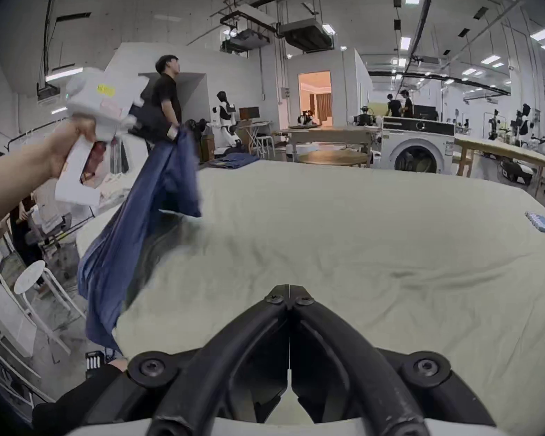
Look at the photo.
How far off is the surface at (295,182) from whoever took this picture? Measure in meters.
~0.82 m
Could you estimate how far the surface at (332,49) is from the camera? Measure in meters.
~4.41 m
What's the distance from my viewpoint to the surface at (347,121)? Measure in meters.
~5.33 m
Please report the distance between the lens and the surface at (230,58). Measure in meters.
~4.39 m
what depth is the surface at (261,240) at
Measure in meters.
~0.46 m
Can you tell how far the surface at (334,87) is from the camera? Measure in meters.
~4.97 m
